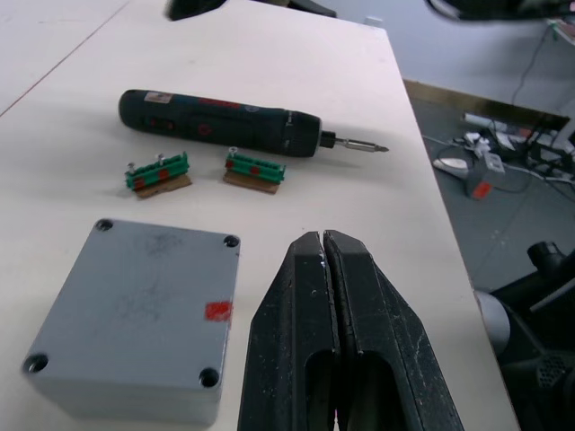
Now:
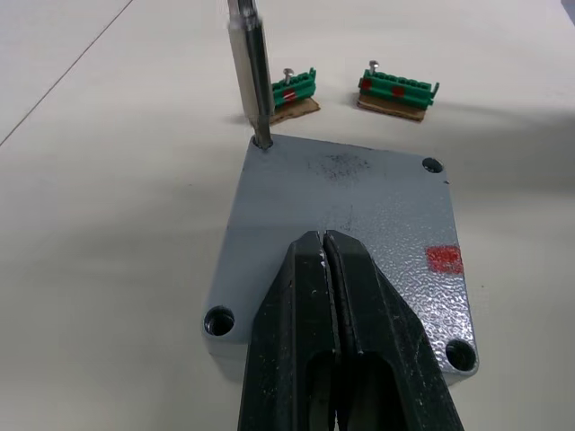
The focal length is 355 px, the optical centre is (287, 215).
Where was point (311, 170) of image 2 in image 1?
[136, 249]
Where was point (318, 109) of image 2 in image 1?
[190, 183]
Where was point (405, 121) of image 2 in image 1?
[261, 194]
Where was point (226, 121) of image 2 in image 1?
[109, 194]
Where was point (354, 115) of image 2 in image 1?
[219, 189]
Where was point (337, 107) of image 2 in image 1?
[206, 182]
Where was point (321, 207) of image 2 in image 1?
[136, 278]
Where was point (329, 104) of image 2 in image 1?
[200, 179]
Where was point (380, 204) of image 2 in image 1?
[182, 273]
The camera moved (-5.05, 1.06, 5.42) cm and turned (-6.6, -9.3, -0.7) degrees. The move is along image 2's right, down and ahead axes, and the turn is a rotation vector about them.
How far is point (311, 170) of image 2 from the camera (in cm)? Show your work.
In image 1: (136, 249)
Lens distortion: small
Without the rotation = (136, 249) rotated by (6.6, 9.3, 0.7) degrees = (201, 206)
Shift in x = 201 - 311 = -110 px
Pixels from centre = 201 - 287 = -86 px
Depth = (focal length * move right - pixels from centre * move ahead) / shift = (355 * (-5.05) - (-86) * 5.42) / (-110) = (-1792.75 - (-466.12)) / (-110) = -1326.63 / (-110) = 12.1 cm
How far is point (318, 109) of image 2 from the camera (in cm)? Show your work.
In image 1: (190, 183)
Lens distortion: small
Without the rotation = (190, 183) rotated by (6.6, 9.3, 0.7) degrees = (249, 142)
Shift in x = 249 - 318 = -69 px
Pixels from centre = 249 - 287 = -38 px
Depth = (focal length * move right - pixels from centre * move ahead) / shift = (355 * (-5.05) - (-38) * 5.42) / (-69) = (-1792.75 - (-205.96)) / (-69) = -1586.79 / (-69) = 23.0 cm
